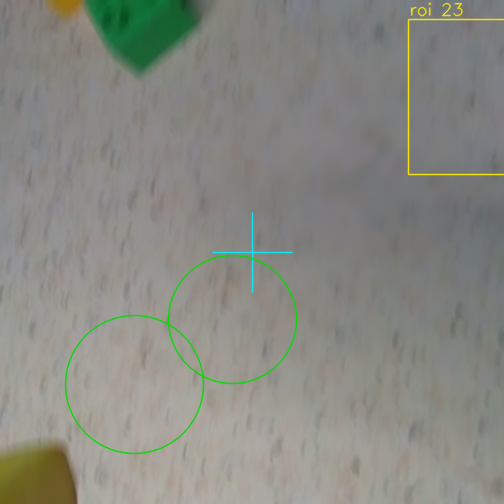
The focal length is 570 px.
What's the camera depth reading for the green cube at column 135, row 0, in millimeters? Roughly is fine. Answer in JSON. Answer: {"value_mm": 208}
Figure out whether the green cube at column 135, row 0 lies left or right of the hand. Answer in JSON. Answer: {"value": "left"}
